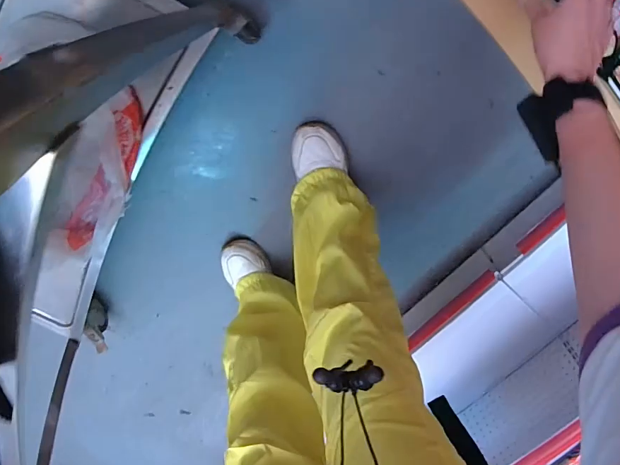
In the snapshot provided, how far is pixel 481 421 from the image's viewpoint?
3.666 feet

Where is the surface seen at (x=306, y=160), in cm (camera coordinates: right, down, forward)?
(-0.9, -13.8, 84.0)

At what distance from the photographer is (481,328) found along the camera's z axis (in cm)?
98.7

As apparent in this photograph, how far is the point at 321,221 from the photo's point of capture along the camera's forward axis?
792mm

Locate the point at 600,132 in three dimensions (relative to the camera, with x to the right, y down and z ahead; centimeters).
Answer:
(21.9, -8.3, 27.5)

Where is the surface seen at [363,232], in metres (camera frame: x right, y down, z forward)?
(0.093, 0.000, 0.757)

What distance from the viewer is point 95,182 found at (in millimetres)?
689

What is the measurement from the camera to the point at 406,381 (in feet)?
1.59

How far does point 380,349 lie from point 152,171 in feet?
2.13

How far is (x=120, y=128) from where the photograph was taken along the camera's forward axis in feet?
2.04

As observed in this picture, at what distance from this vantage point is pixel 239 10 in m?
0.63

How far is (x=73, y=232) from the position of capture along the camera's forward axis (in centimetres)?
71.0

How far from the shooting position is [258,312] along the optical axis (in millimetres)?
913
